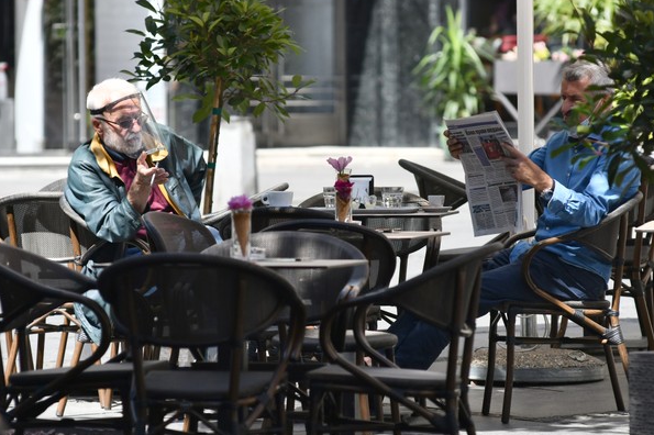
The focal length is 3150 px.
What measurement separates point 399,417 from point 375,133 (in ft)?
136

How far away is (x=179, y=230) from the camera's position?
1167 centimetres

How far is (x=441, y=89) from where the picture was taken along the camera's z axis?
159ft

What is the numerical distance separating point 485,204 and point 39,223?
7.28 ft

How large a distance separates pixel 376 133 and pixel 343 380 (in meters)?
43.7

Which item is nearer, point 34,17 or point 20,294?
point 20,294

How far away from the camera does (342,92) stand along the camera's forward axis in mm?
53313

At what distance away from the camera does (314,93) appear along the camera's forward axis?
2094 inches

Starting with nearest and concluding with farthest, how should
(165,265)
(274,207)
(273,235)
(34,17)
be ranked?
1. (165,265)
2. (273,235)
3. (274,207)
4. (34,17)

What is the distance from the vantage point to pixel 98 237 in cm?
1320

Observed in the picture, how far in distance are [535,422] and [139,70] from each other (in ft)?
10.3

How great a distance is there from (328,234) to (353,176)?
2.99 meters

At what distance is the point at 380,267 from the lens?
1150cm

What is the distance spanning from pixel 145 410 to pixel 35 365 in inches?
273

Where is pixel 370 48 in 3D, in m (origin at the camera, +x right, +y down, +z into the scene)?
(0.74, -2.84, 53.06)

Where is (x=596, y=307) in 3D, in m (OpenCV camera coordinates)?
(1.13, 0.38, 13.26)

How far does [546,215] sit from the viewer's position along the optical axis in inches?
527

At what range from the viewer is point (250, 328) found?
8727 millimetres

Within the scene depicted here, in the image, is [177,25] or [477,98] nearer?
[177,25]

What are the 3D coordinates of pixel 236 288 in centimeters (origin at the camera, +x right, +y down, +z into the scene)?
(-25, 19, 858)

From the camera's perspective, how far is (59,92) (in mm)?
47506

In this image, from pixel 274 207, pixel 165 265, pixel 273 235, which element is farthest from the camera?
pixel 274 207
